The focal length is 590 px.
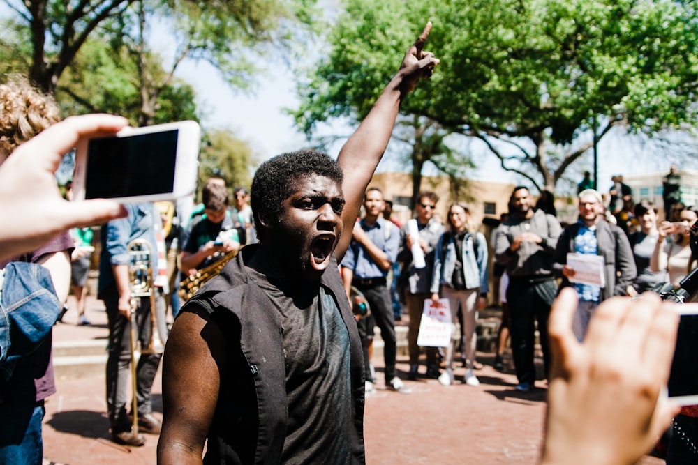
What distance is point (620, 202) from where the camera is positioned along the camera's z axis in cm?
1276

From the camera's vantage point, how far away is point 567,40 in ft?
38.4

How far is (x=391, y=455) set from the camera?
4.95 m

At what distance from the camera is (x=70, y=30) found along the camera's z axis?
15625 millimetres

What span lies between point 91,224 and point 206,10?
19224 mm

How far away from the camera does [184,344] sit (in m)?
1.84

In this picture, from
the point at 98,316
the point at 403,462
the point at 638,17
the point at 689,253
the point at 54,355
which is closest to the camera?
the point at 403,462

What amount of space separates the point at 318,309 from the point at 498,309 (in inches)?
474

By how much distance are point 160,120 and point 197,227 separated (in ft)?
69.8

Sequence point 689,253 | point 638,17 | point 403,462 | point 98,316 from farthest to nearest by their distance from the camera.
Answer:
point 98,316 > point 638,17 > point 689,253 > point 403,462

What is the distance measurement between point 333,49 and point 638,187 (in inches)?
2329

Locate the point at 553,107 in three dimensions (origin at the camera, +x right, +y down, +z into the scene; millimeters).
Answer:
(4567, -2801, 13164)

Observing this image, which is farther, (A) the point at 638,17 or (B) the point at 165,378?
(A) the point at 638,17

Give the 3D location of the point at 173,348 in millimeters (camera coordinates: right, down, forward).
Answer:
(-554, 366, 1864)

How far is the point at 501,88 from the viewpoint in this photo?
12227 millimetres

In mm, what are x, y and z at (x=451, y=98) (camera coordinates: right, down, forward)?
(2354, -3085, 13594)

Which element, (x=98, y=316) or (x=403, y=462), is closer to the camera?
(x=403, y=462)

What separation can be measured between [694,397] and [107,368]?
4991 millimetres

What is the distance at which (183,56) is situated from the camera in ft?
76.9

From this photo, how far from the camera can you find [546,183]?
1603 cm

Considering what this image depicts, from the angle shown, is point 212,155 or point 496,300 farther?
point 212,155

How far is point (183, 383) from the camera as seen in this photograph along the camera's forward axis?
181 centimetres

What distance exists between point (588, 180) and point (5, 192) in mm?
13933
